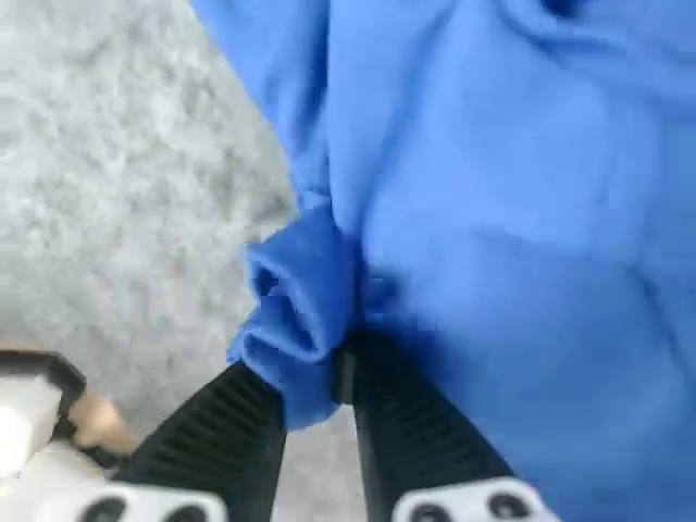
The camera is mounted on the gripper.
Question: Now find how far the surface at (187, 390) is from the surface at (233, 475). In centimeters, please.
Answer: 8.9

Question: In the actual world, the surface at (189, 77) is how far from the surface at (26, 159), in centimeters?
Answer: 5.2

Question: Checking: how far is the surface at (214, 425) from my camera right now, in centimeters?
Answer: 9.3

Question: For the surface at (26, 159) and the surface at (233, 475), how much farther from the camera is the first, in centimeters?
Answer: 4.5

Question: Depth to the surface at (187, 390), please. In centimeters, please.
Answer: 16.5

